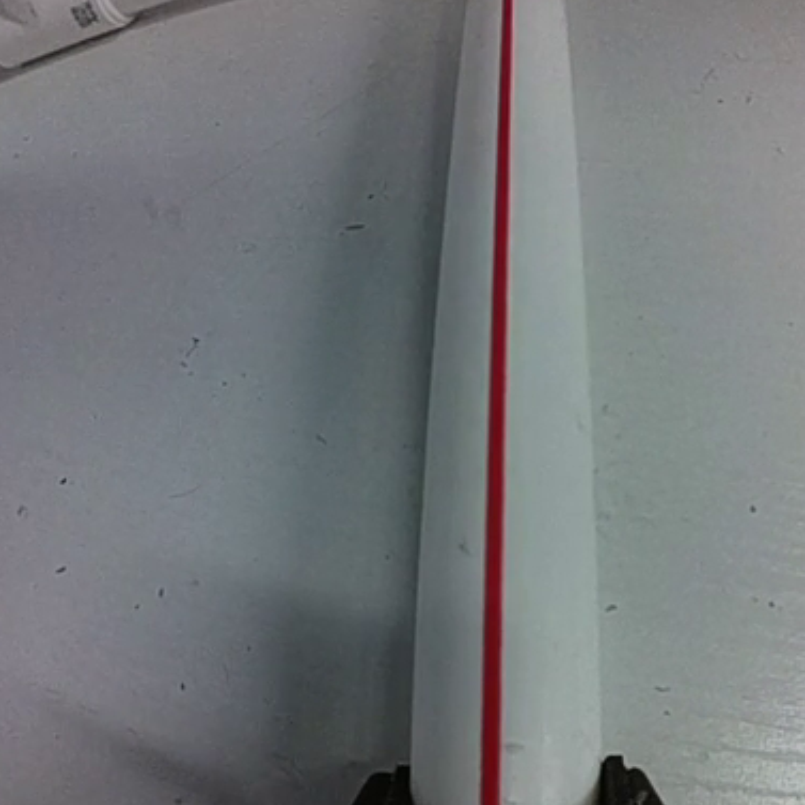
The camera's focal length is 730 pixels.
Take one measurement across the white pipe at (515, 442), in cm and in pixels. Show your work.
True size ≈ 2.6 cm
Endpoints: (429, 441), (591, 443)
Size in the image = sqrt((591 - 429)^2 + (443 - 441)^2) = 162 px
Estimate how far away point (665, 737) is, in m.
0.102
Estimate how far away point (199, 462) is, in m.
0.135
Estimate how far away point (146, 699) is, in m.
0.114
